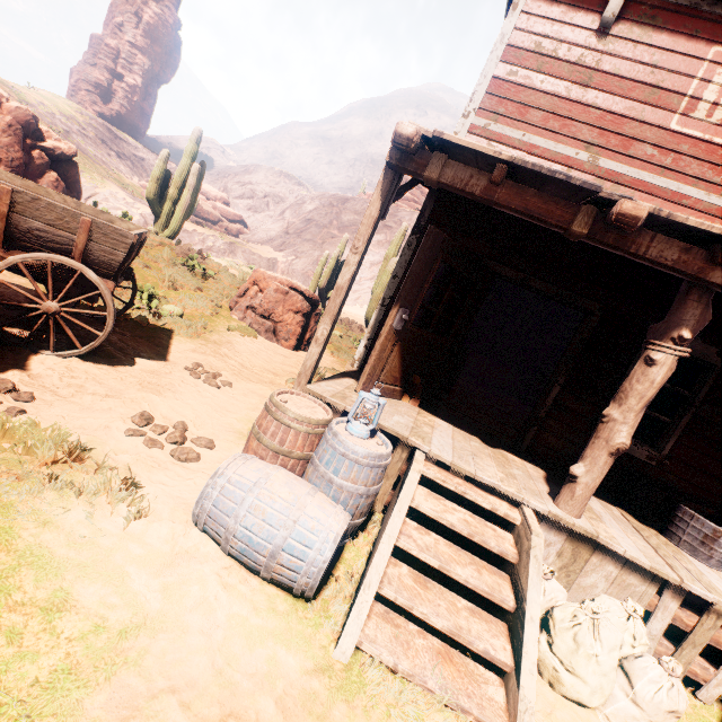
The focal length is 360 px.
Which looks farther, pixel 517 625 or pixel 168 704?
pixel 517 625

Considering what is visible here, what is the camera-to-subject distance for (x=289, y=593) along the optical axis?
2.55 m

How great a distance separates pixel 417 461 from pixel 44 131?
14.5 m

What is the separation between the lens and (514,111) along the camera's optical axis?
199 inches

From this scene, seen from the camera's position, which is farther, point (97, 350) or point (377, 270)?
point (377, 270)

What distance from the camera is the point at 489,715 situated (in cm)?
221

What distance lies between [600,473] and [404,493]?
1.99 m

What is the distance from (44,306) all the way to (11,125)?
959cm

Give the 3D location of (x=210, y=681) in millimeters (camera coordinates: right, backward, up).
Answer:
(-754, -1807, -1606)

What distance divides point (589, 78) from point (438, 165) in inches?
132

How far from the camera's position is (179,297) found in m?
8.12

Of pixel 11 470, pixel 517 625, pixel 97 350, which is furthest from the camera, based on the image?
pixel 97 350

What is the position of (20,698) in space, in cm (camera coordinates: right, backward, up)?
(-139, -148, -138)

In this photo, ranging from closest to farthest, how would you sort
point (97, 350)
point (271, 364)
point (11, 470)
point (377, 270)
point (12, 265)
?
point (11, 470), point (12, 265), point (97, 350), point (271, 364), point (377, 270)

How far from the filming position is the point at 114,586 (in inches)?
79.0

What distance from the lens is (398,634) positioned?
249 centimetres

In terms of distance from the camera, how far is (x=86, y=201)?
26641mm

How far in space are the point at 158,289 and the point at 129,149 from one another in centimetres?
5802

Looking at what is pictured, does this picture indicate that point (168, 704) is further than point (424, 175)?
No

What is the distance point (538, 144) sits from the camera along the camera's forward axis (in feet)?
16.4

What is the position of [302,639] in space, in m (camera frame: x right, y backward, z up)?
(-0.37, -2.28, -1.76)

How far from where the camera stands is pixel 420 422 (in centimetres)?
447

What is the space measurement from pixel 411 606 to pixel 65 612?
2.06 metres
